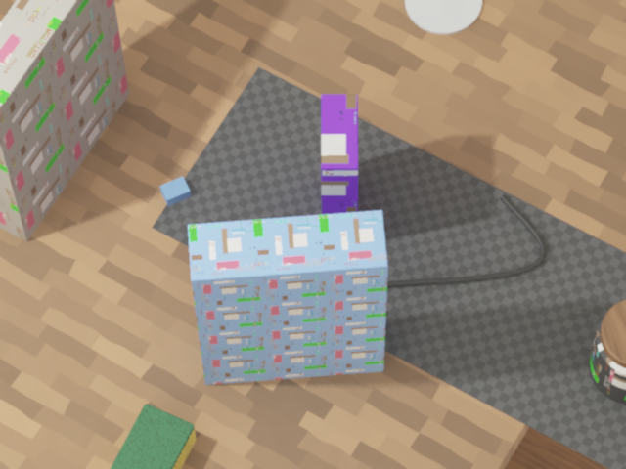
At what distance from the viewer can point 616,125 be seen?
2.690 metres

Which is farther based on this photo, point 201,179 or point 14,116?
point 201,179

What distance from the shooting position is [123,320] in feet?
8.527

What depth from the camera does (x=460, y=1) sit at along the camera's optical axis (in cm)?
275.3

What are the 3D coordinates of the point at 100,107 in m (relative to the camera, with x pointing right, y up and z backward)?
(-0.226, 0.135, -2.646)

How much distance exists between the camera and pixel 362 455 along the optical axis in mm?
2534

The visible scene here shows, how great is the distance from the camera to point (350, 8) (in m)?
2.755

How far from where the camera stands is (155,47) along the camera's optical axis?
2.736m

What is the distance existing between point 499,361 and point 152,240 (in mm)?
389

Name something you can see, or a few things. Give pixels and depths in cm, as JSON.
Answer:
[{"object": "block", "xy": [175, 191], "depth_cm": 264.5}]

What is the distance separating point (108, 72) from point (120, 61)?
2.6cm

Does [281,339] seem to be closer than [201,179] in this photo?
Yes

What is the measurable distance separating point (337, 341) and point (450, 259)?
19.9cm

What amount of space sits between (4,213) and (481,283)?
0.505m

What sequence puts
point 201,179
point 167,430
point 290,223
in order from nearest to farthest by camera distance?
point 290,223 < point 167,430 < point 201,179

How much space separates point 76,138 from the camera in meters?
2.624

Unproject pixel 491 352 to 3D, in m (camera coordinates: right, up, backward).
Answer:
(0.185, -0.122, -2.580)

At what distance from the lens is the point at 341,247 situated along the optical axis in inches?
92.05
